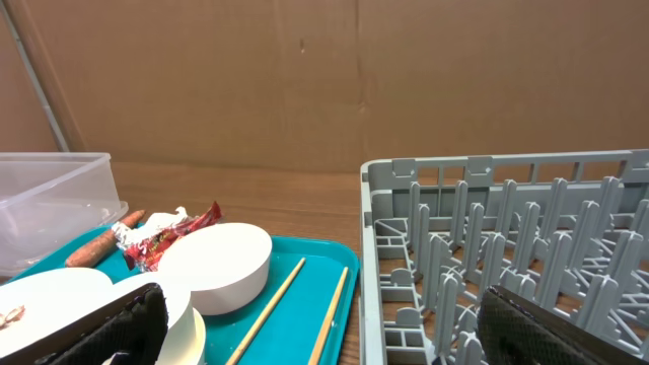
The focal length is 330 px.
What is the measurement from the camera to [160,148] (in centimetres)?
79.0

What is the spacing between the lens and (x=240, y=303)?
0.331 metres

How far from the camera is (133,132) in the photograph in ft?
2.620

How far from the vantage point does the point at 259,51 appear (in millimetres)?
605

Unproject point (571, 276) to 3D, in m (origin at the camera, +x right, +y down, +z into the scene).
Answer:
(0.245, 0.093, 0.319)

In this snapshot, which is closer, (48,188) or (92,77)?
(48,188)

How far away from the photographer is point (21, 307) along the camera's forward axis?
35.7 cm

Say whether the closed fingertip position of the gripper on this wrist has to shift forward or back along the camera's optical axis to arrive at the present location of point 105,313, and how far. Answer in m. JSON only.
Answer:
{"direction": "back", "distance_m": 0.022}

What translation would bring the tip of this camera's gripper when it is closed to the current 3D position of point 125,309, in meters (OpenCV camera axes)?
(-0.046, -0.005, -0.019)

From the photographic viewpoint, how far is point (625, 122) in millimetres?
475

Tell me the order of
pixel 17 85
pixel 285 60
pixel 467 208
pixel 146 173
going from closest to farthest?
pixel 467 208, pixel 285 60, pixel 146 173, pixel 17 85

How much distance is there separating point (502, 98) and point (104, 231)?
621 millimetres

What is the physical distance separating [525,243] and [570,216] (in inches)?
3.76

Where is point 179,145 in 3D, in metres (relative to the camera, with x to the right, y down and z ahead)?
(-0.330, -0.083, 0.765)

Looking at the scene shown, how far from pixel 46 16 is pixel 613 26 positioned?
106.9 centimetres

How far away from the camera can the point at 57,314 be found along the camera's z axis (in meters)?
0.347

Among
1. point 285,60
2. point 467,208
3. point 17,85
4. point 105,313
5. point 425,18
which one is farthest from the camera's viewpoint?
point 17,85

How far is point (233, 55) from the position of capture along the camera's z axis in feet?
2.050

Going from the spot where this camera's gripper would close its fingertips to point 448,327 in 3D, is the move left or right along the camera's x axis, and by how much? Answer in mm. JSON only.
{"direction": "right", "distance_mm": 98}

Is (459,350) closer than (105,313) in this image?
No

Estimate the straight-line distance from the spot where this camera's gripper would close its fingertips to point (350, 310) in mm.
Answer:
257

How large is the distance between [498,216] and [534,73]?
0.239m

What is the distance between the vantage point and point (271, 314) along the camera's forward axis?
0.335 m

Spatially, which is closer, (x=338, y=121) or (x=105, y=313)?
(x=105, y=313)

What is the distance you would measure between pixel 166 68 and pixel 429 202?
59.5 cm

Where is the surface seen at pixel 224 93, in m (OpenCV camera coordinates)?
(-0.197, -0.177, 0.667)
